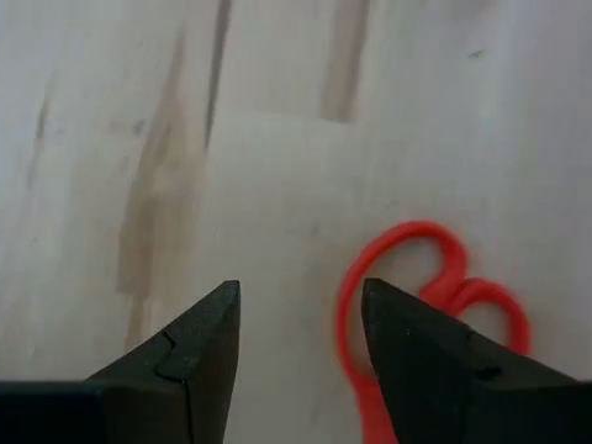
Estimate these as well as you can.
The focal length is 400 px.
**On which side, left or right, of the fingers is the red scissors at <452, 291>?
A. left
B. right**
B

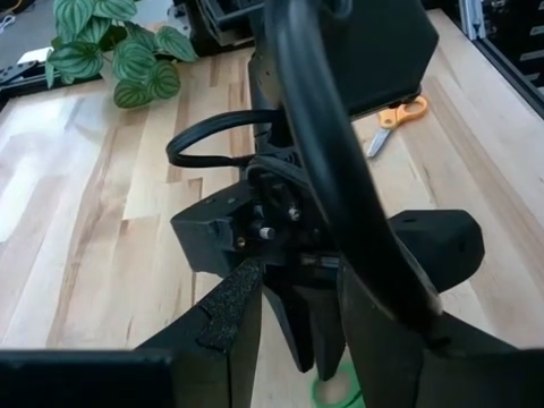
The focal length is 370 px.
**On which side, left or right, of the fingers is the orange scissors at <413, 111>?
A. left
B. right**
B

